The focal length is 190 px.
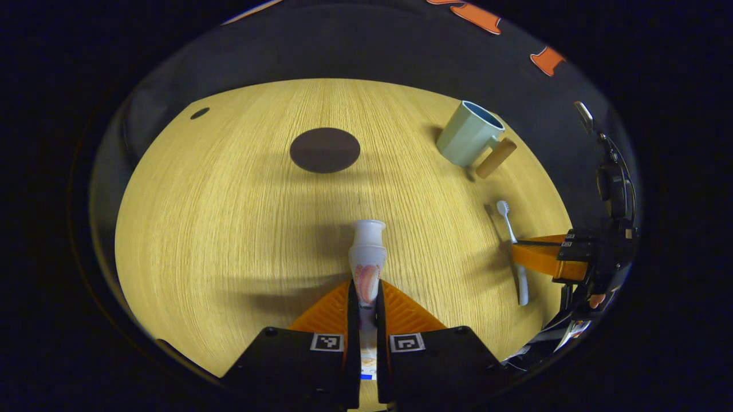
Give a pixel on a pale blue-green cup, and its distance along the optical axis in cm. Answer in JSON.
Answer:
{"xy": [467, 133], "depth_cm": 21.6}

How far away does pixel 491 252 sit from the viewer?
0.658 feet

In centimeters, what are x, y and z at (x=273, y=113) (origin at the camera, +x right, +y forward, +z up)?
(-18.2, 27.4, 22.0)

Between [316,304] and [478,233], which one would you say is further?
[478,233]

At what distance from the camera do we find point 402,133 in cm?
28.4

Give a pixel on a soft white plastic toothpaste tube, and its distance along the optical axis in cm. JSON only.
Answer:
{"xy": [367, 257], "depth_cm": 13.4}

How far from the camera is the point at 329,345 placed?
0.199 ft

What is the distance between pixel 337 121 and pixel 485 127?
0.24 meters

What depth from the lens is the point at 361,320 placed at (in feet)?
0.34

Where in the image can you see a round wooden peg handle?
[496, 158]

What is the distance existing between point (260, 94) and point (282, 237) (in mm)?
443

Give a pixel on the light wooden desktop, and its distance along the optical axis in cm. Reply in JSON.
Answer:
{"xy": [229, 217], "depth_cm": 16.9}

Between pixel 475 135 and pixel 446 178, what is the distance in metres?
0.09

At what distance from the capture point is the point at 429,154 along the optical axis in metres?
0.27

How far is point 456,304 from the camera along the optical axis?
0.532ft

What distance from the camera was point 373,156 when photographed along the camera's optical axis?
0.24 m

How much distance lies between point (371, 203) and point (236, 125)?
316mm

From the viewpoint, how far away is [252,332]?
0.376ft

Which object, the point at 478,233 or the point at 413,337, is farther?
the point at 478,233

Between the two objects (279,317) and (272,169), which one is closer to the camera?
(279,317)

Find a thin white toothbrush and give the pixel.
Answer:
[511,229]

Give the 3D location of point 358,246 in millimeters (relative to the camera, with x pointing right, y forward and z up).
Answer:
(-6, 139, -30)
